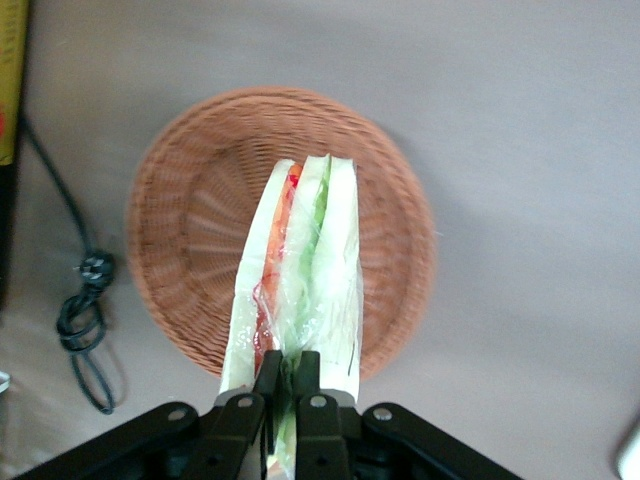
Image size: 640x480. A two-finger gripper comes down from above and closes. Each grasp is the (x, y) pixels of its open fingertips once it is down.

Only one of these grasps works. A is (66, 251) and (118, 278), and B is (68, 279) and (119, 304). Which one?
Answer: B

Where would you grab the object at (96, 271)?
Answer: [[80, 285], [111, 344]]

